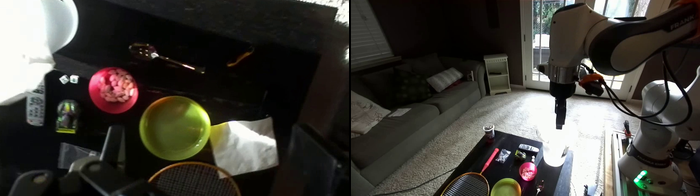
depth at the surface at (122, 9):
74.3 centimeters
range to the green plate seen at (175, 128):
82.0 centimeters
the surface at (104, 17) distance from lens:
74.8 centimeters
farther from lens, the surface at (192, 138) or the surface at (134, 195):
the surface at (192, 138)
